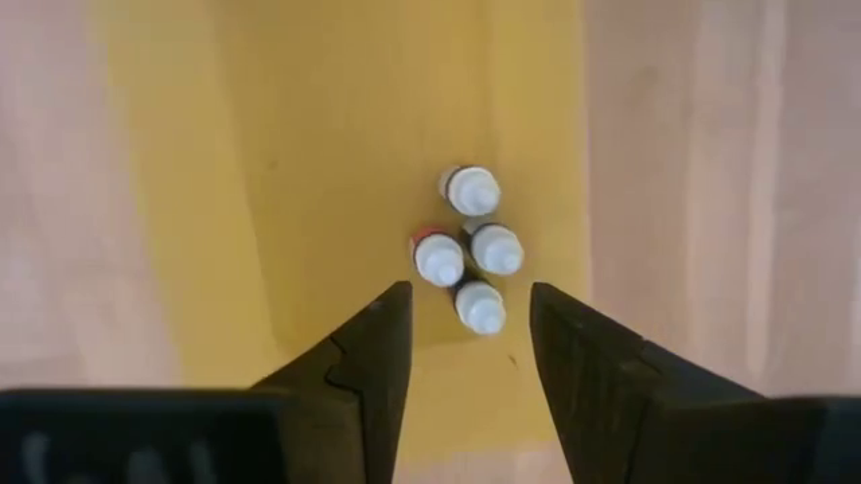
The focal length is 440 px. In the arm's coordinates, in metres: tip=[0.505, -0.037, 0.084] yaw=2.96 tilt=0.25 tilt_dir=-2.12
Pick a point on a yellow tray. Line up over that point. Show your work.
Yellow tray: pixel (323, 162)
Going straight down, the gripper lands at: (447, 277)
Gap right in the picture: about -0.049 m
Gap up in the picture: about 0.043 m
Picture right, in the arm's axes = (cos(yaw), sin(yaw)) = (cos(2.96), sin(2.96)) = (-0.984, 0.181)
Picture up, in the arm's axes = (-sin(yaw), cos(yaw)) = (-0.181, -0.984)
Move = gap right * picture right + gap up * picture up = -0.049 * (-0.984, 0.181) + 0.043 * (-0.181, -0.984) = (0.040, -0.051) m
Target = tip + move = (0.505, -0.037) + (0.040, -0.051) = (0.545, -0.088) m
Length of the move = sqrt(0.040^2 + (-0.051)^2) = 0.065 m
Lined up before the move (within 0.02 m)? 0.065 >= 0.02, so no
